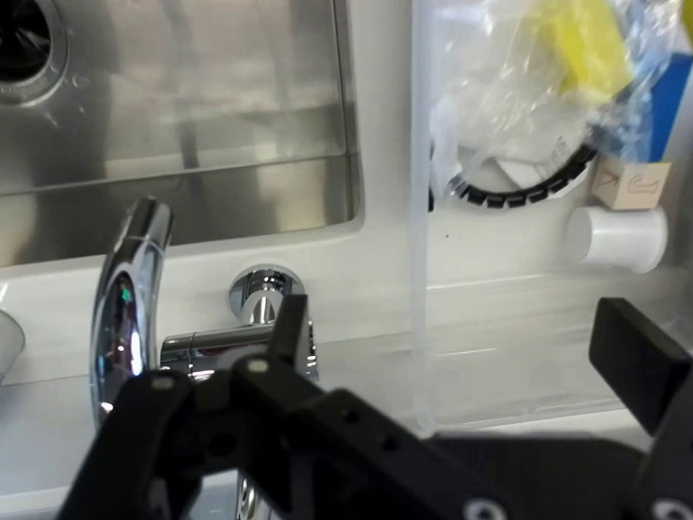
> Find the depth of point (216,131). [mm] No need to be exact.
about 491 millimetres
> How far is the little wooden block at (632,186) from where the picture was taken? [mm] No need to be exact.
about 348 millimetres
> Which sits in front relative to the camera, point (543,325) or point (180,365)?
point (180,365)
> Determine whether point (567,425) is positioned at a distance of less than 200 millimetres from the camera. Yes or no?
no
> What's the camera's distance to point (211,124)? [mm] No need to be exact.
about 487 millimetres
